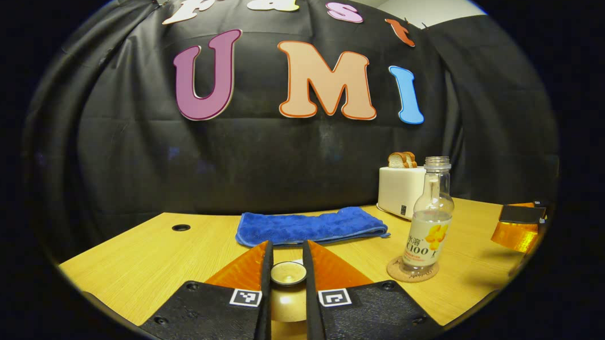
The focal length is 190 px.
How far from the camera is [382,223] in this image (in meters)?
0.372

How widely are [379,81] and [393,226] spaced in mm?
559

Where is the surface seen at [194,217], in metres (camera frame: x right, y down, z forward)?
(-0.342, 0.179, 0.492)

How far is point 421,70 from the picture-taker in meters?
0.630

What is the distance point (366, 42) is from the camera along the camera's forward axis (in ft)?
1.804

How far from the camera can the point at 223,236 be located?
1.243ft

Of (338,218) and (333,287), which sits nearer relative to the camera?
(333,287)

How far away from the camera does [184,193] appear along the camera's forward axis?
49.3 cm

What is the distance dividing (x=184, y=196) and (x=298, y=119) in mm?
455

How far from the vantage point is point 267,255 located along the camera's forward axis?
0.401 ft

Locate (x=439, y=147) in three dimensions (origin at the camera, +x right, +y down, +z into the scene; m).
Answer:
(0.625, -0.106, 0.651)

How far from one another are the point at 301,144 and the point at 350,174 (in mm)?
198

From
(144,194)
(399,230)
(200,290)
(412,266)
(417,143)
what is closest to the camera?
(200,290)

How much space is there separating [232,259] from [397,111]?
0.726m

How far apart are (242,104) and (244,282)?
509 millimetres

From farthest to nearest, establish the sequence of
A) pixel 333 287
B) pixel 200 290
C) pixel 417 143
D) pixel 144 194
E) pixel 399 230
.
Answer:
pixel 417 143
pixel 144 194
pixel 399 230
pixel 333 287
pixel 200 290

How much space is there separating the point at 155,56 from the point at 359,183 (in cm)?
93.1

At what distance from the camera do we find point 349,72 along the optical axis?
52.6 centimetres

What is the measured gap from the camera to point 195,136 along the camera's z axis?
0.473 metres

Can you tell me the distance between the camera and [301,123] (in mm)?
522

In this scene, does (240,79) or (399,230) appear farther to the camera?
(240,79)

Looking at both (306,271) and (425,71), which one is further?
(425,71)

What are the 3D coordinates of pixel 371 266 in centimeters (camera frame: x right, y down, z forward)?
(11.7, 18.0, 24.5)
